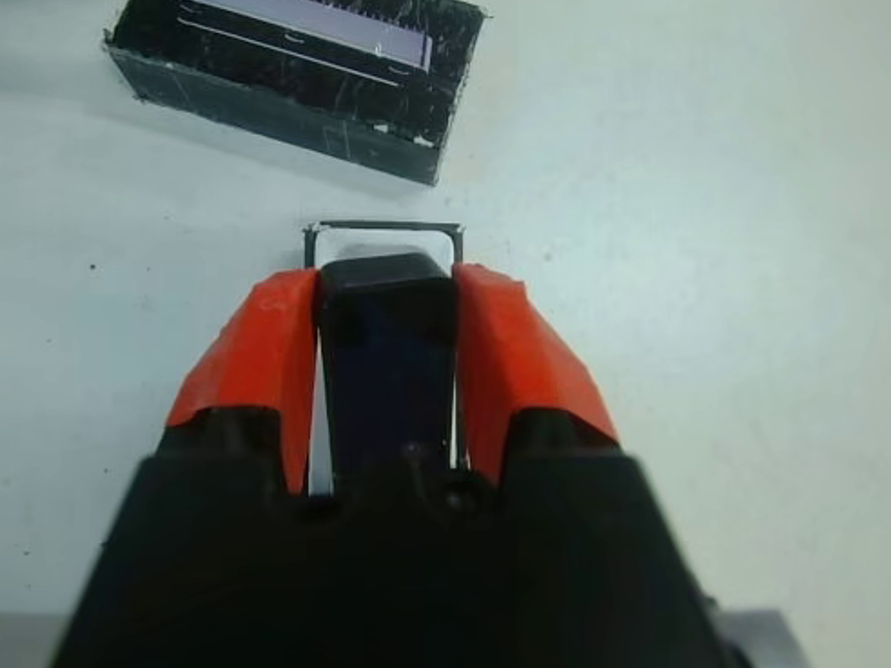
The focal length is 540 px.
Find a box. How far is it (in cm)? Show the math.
Pixel: (311, 53)
Edges: (129, 2), (458, 97)
Size in the image = sqrt((458 - 129)^2 + (97 - 2)^2) = 342 px
Physical size ≈ 10.7 cm
Depth = focal length * physical size / size in the image = 540 * 10.7 / 342 = 16.9 cm
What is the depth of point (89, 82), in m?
0.192
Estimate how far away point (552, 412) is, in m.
0.073
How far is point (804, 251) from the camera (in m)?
0.196
